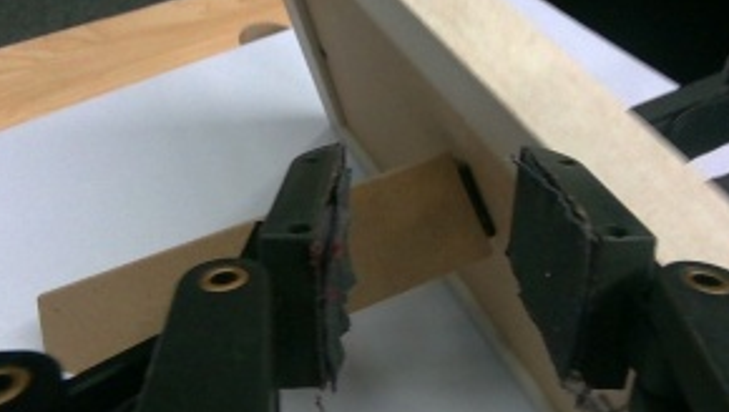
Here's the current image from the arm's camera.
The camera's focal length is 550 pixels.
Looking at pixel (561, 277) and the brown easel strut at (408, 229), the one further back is the brown easel strut at (408, 229).
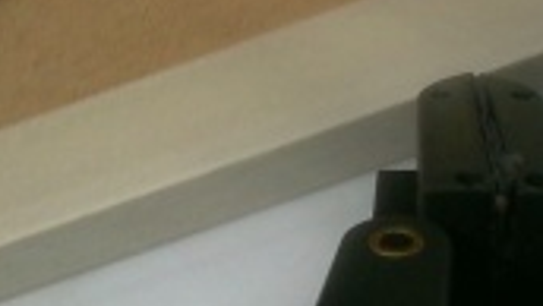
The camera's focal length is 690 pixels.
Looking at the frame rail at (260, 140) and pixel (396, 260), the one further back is the frame rail at (260, 140).
